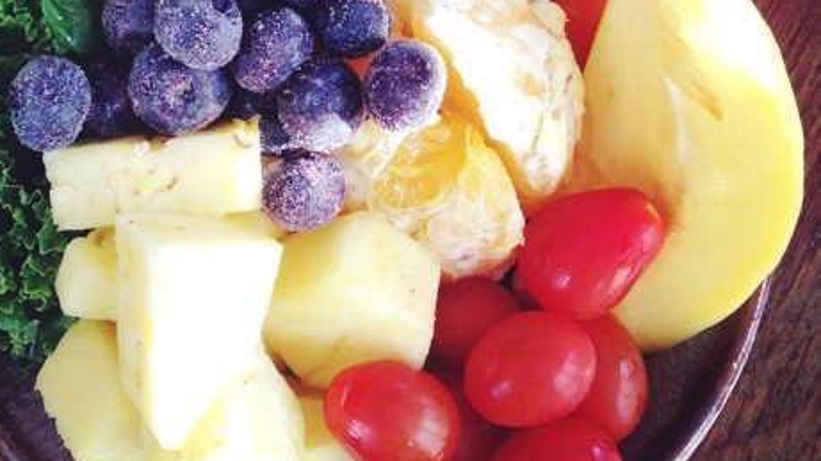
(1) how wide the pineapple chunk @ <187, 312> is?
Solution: 2.4 centimetres
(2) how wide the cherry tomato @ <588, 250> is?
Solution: 2.1 centimetres
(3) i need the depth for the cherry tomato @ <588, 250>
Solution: 31.1 centimetres
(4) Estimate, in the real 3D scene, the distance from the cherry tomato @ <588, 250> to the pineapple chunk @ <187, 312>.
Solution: 7.1 centimetres
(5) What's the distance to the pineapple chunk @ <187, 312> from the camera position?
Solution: 29.7 centimetres
